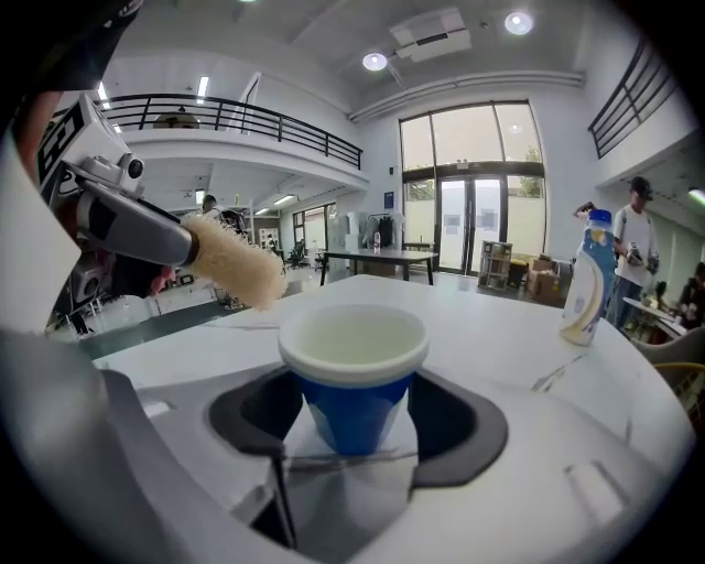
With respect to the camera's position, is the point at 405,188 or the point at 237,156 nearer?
the point at 237,156

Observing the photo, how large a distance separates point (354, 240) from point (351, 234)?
0.261m

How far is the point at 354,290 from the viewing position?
41.1cm

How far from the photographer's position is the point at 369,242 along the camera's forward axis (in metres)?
3.955

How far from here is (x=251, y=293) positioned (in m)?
0.097

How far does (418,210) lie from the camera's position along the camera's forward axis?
3769 millimetres

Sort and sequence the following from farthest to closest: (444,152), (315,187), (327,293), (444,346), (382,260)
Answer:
(315,187), (444,152), (382,260), (327,293), (444,346)

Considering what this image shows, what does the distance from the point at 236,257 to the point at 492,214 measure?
4346 millimetres

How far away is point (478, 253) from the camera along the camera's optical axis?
10.519ft

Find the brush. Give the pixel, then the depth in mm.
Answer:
(231,261), 91 mm

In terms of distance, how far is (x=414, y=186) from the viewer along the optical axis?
3657mm

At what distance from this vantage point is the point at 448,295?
0.349 m

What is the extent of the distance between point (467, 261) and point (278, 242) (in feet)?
18.512

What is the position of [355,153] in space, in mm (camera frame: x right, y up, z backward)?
(21, 3520, -3922)

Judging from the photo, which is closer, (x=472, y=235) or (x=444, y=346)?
(x=444, y=346)

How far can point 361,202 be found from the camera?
4.390m

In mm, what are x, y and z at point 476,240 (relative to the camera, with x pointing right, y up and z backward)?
(2728, 910, -3182)

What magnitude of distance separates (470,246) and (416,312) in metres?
4.014
